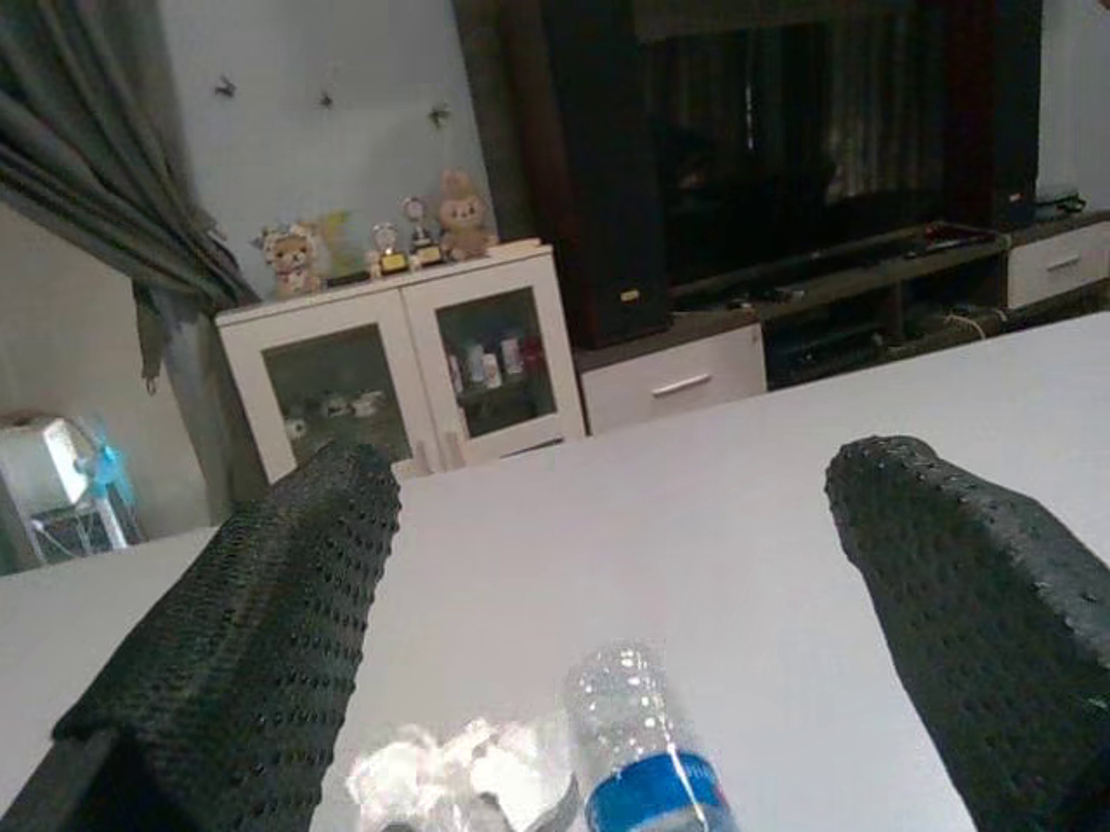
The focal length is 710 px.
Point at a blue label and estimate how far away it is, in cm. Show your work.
Location: (665, 784)
Endpoints: (588, 802), (716, 779)
Size in pixels = sqrt((716 - 588)^2 + (802 - 779)^2) = 130 px
True size ≈ 4.2 cm
Distance from the camera = focal length * true size / size in pixels = 710 * 4.2 / 130 = 22.9 cm
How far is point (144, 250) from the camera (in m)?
1.300
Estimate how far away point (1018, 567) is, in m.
0.065
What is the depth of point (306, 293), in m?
1.379
